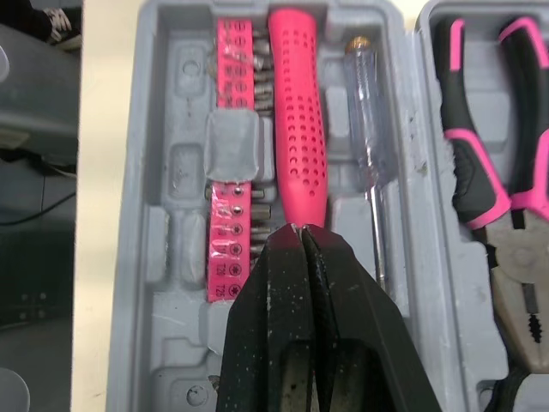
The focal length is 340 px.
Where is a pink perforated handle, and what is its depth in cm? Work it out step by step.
Pixel: (302, 172)
Opposite edges: (275, 119), (321, 116)
Span in pixels = sqrt((321 - 275)^2 + (119 - 116)^2) = 46 px
Physical span ≈ 1.9 cm
Depth = focal length * physical span / span in pixels = 340 * 1.9 / 46 = 14.0 cm
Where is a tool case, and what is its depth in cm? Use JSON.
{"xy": [168, 330], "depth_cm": 13.1}
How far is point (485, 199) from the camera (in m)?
0.139
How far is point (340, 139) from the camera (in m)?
0.150
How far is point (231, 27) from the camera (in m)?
0.157
